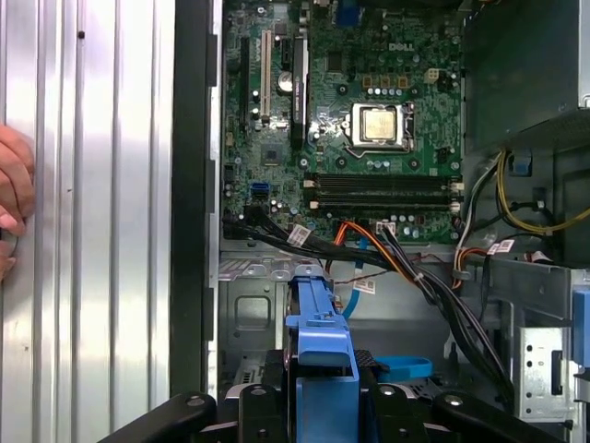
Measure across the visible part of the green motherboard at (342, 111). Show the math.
Actual size ≈ 20.1 cm
Edge pixels: (341, 218), (344, 26)
Apparent size = sqrt((344 - 341)^2 + (218 - 26)^2) = 192 px
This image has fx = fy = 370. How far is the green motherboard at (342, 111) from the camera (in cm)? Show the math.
Distance = focal length * actual size / apparent size = 370 * 20.1 / 192 = 38.7 cm
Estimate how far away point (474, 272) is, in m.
0.35
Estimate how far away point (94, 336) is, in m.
0.38
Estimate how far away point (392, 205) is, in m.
0.37
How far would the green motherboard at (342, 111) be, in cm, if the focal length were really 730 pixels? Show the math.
Distance = focal length * actual size / apparent size = 730 * 20.1 / 192 = 76.4 cm
